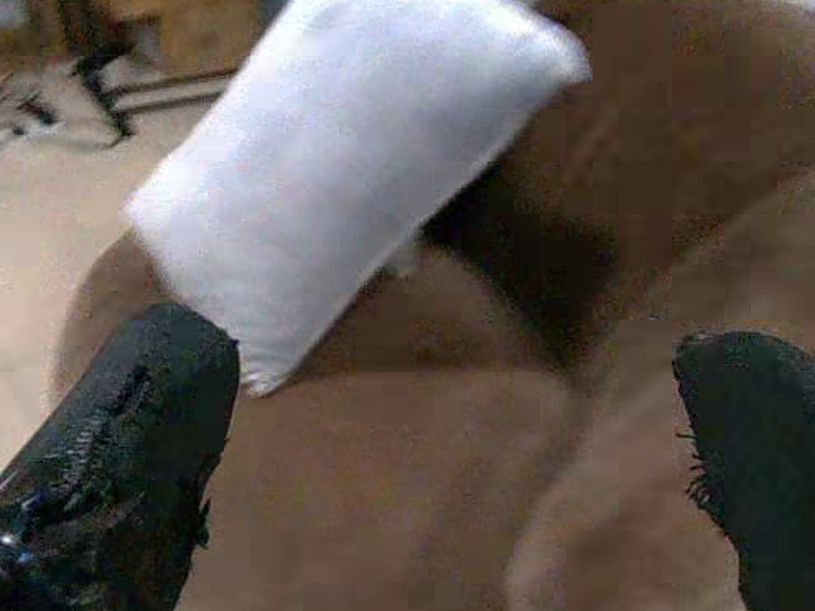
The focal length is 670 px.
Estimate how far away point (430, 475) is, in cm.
58.8
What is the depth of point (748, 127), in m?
0.569
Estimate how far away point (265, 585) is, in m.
0.497
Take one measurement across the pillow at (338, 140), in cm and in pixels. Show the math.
Real size ≈ 21.9 cm
Endpoints: (252, 56), (421, 222)
Apparent size = √((421 − 252)² + (222 − 56)²) = 237 px
